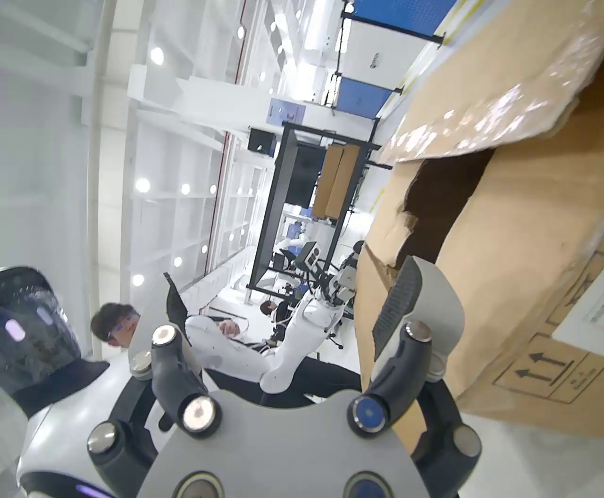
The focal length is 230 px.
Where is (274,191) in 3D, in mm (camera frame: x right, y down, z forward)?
(-101, -282, 1001)

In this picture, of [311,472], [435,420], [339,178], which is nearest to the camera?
[311,472]

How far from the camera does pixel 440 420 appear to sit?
0.269ft

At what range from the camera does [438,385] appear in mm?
88

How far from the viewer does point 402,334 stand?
0.266 ft

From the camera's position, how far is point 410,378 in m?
0.072

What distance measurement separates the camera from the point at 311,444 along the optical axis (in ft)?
0.215

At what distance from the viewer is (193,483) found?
6.4 cm

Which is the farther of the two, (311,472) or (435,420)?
(435,420)

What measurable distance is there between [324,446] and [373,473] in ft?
0.052

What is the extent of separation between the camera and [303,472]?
0.064 metres

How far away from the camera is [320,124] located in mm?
3299

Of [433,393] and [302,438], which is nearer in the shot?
[302,438]

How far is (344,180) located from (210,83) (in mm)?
3518

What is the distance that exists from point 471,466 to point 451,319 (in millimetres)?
47

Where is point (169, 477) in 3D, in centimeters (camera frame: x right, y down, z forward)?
(-3.7, 6.4, 6.4)

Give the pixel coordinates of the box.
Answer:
(518, 236)

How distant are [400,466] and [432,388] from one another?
33 millimetres
